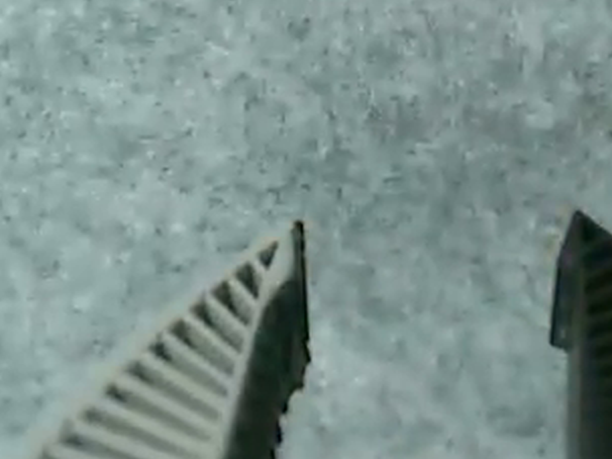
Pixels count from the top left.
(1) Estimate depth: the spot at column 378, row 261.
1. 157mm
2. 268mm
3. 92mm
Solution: 1
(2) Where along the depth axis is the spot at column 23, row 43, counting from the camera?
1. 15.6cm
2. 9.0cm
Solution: 1
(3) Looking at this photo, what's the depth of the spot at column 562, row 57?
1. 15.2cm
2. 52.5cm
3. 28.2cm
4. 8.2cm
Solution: 1
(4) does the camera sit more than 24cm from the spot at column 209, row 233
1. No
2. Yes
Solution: 1
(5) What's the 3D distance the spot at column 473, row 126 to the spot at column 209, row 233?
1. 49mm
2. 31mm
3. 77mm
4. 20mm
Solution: 1
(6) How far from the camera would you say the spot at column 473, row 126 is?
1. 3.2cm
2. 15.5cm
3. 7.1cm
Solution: 2
